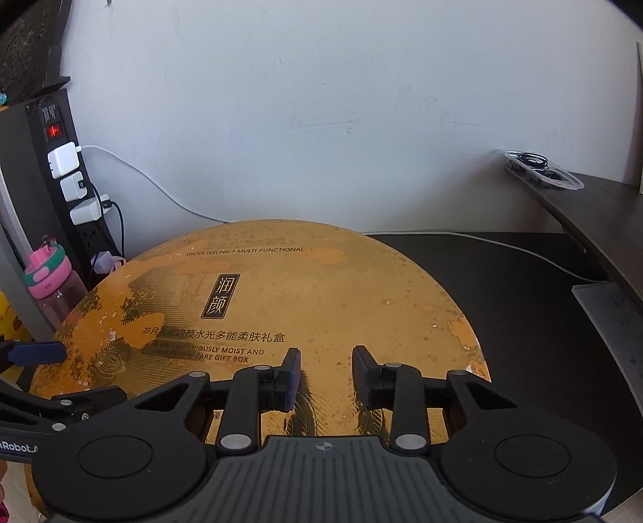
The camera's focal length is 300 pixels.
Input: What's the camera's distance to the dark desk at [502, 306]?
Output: 32.8 cm
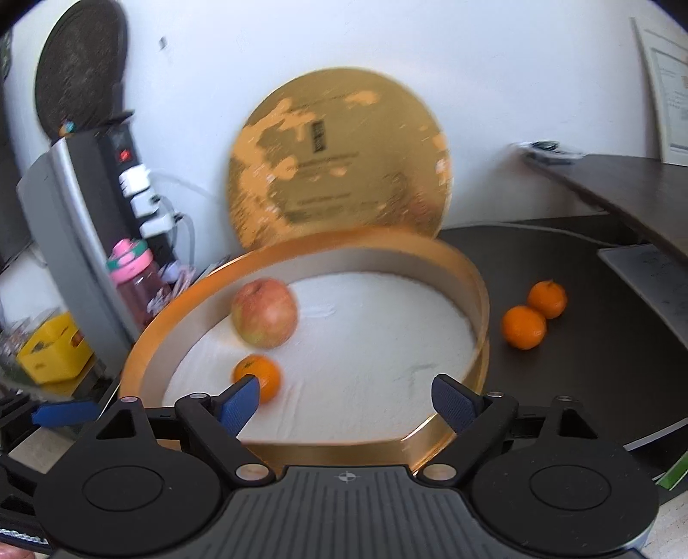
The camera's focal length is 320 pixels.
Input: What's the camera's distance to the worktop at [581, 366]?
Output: 24.4 cm
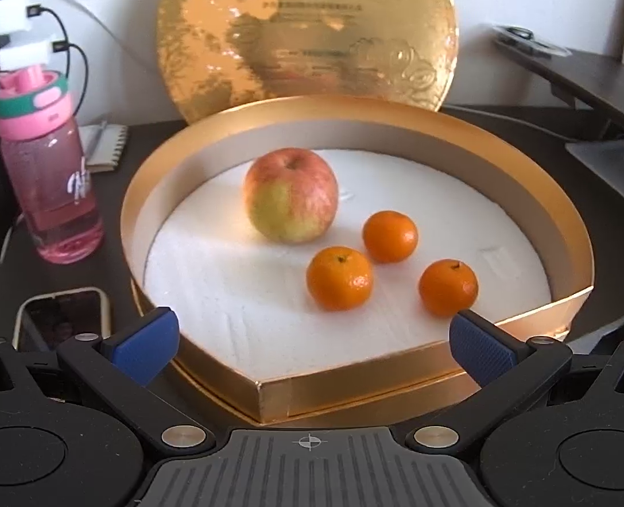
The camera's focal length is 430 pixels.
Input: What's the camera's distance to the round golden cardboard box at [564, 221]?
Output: 32.1 cm
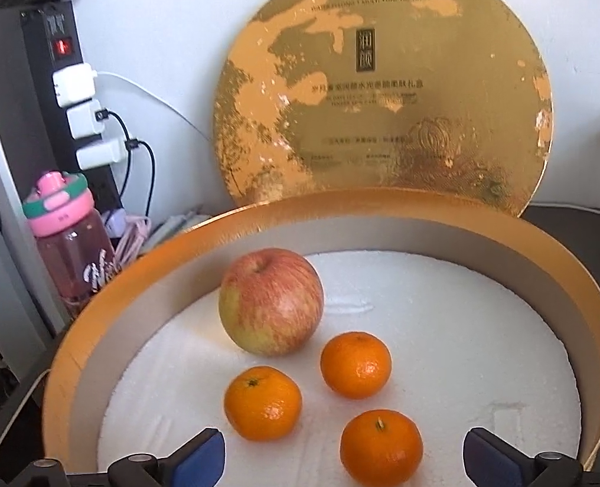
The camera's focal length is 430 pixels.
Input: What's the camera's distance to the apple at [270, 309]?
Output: 29.4 cm
